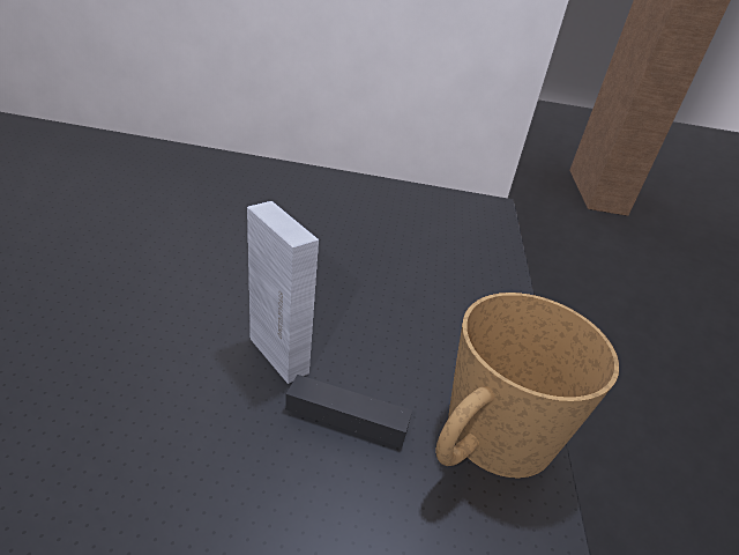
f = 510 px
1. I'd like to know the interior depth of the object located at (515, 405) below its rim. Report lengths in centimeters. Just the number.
8.1
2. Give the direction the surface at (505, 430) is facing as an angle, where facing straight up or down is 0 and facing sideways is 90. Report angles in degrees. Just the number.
84
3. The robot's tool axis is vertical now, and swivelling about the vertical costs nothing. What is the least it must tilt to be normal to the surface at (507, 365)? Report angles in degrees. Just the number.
84
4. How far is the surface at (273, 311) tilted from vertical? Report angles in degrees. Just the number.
0
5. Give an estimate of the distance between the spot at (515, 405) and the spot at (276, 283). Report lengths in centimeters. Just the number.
17.0
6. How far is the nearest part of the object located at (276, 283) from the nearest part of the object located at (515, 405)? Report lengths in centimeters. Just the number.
10.0
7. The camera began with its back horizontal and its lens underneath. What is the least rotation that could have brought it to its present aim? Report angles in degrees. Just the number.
54
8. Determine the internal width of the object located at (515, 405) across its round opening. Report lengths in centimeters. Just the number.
9.2
